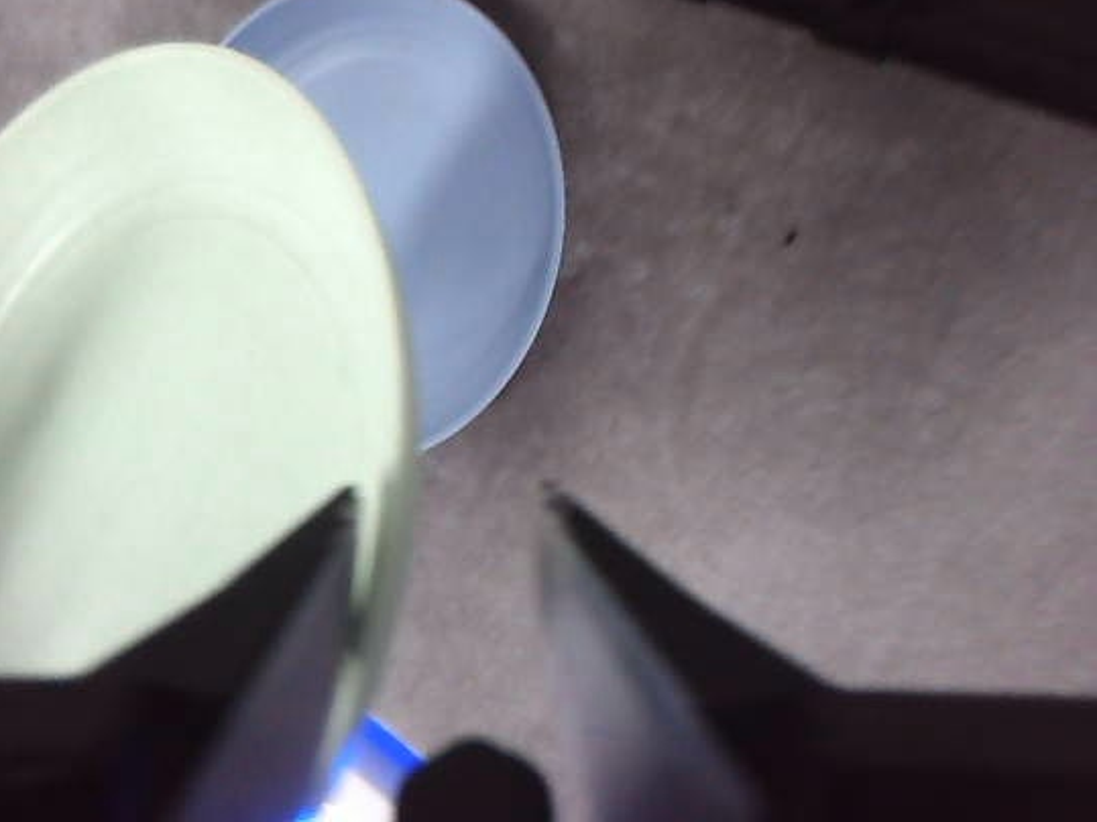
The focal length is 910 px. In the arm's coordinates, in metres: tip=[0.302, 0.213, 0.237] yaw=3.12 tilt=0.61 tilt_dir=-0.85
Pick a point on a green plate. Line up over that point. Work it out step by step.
Green plate: pixel (135, 355)
Where the gripper would land: (461, 507)
Offset right in the image ≈ -0.088 m
Offset up in the image ≈ 0.024 m
Image right, in the arm's axes = (cos(yaw), sin(yaw)) = (cos(3.12), sin(3.12)) = (-1.000, 0.022)
Image up, in the arm's axes = (-sin(yaw), cos(yaw)) = (-0.022, -1.000)
Move = offset right · image right + offset up · image up = -0.088 · (-1.000, 0.022) + 0.024 · (-0.022, -1.000) = (0.087, -0.026) m
New position = tip + move = (0.302, 0.213) + (0.087, -0.026) = (0.389, 0.187) m
Distance to move = √(0.087² + (-0.026)²) = 0.091 m
Lined up before the move (within 0.02 m)? 0.091 ≥ 0.02, so no
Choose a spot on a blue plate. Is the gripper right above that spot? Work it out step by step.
Blue plate: pixel (430, 98)
Where the gripper would land: (461, 507)
Offset right in the image ≈ -0.116 m
Offset up in the image ≈ 0.140 m
Image right, in the arm's axes = (cos(yaw), sin(yaw)) = (cos(3.12), sin(3.12)) = (-1.000, 0.022)
Image up, in the arm's axes = (-sin(yaw), cos(yaw)) = (-0.022, -1.000)
Move = offset right · image right + offset up · image up = -0.116 · (-1.000, 0.022) + 0.140 · (-0.022, -1.000) = (0.113, -0.143) m
New position = tip + move = (0.302, 0.213) + (0.113, -0.143) = (0.415, 0.070) m
Distance to move = √(0.113² + (-0.143)²) = 0.182 m
Lined up (within 0.02 m)? 0.182 ≥ 0.02, so no
